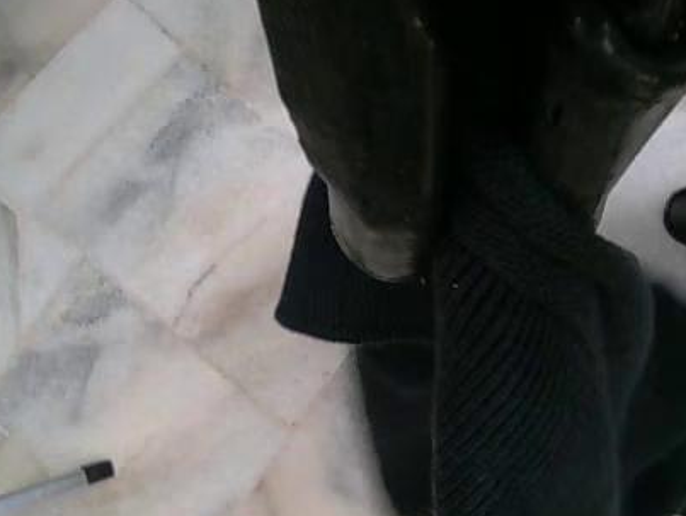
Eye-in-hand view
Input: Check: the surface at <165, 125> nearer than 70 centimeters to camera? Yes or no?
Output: no
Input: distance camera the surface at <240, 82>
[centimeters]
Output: 85.9 centimeters
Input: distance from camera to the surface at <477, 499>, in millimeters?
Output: 73 millimeters
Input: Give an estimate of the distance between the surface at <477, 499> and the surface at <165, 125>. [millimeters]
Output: 869 millimeters
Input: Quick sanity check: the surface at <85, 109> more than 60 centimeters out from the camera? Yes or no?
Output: yes
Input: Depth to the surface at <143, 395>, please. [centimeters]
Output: 89.5 centimeters
